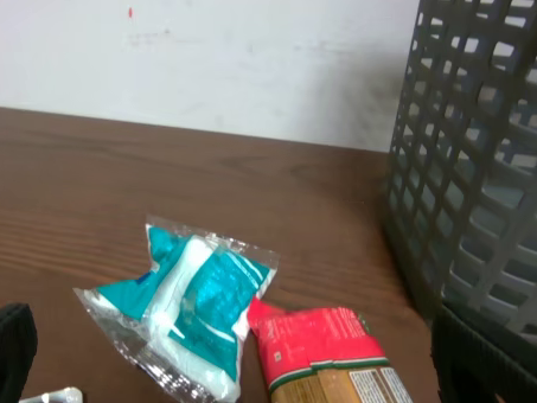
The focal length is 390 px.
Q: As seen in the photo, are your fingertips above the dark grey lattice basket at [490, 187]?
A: No.
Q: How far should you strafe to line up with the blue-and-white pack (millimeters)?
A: Approximately 28 mm to the left.
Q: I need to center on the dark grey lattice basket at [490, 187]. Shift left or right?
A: For the dark grey lattice basket, it's right.
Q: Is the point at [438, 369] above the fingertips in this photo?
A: No.
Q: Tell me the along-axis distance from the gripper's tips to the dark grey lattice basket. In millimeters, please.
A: 139 mm along the approach axis.
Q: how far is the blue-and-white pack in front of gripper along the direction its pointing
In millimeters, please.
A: Roughly 102 mm ahead of the tips.
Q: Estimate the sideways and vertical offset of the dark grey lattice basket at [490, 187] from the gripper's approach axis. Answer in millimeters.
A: Move 166 mm to the right and 29 mm down.
